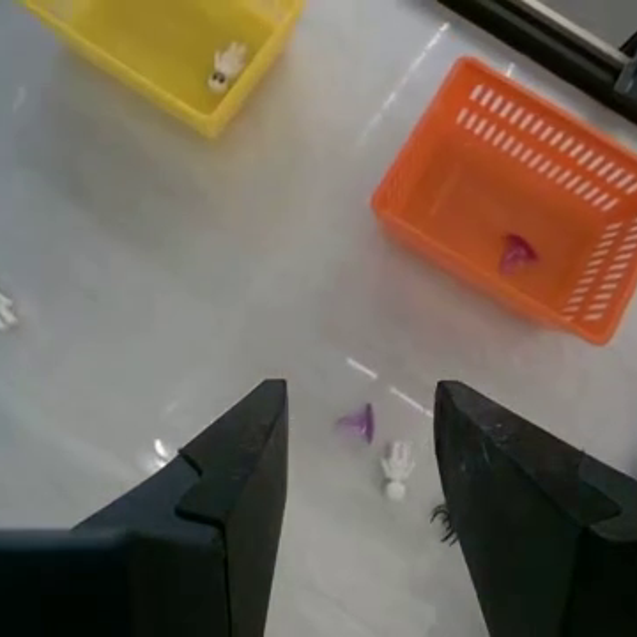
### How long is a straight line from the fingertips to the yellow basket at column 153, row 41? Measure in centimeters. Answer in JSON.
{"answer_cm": 35.4}

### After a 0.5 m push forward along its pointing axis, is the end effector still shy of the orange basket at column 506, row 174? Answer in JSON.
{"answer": false}

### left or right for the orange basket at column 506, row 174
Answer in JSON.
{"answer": "right"}

